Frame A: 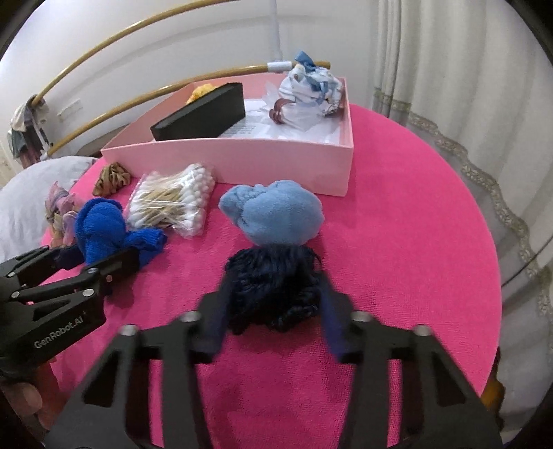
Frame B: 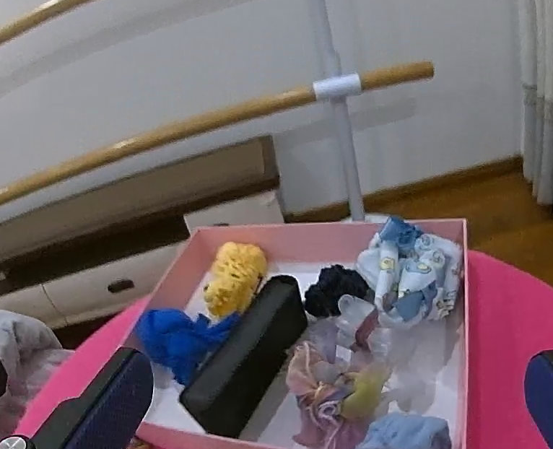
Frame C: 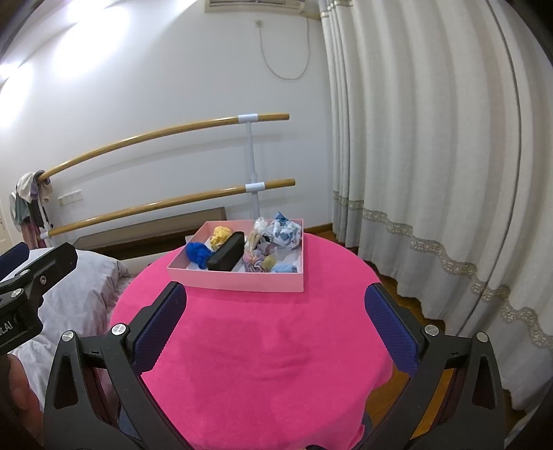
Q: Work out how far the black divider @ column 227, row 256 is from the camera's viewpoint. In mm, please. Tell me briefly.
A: About 434 mm.
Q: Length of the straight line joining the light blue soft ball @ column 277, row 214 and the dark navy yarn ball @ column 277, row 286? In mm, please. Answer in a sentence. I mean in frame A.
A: My estimate is 38 mm.
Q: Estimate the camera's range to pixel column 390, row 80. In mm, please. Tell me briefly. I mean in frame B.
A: Roughly 1135 mm.
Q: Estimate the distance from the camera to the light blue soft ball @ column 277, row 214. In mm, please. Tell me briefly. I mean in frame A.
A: Roughly 113 mm from the viewpoint.
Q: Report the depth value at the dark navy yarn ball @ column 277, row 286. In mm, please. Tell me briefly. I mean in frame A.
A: Around 97 mm.
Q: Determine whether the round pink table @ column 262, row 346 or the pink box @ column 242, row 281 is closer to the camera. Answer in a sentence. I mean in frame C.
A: It's the round pink table.
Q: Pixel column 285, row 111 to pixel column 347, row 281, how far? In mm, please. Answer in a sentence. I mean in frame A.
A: They're about 195 mm apart.
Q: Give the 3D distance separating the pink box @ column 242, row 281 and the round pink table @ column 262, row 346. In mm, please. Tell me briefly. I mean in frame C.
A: 135 mm or so.
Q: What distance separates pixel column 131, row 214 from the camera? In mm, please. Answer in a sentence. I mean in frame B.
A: It's 1308 mm away.
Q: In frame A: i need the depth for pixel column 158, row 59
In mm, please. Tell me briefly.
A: 910 mm or so.
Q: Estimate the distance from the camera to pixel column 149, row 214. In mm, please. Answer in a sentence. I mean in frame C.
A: It's 1499 mm away.
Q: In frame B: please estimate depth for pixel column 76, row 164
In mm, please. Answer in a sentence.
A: I'd say 1208 mm.
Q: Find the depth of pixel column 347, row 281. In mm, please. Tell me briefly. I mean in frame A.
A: About 119 mm.
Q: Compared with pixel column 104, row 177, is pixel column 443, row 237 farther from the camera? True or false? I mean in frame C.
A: false
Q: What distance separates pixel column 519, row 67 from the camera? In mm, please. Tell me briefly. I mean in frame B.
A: 1455 mm or so.
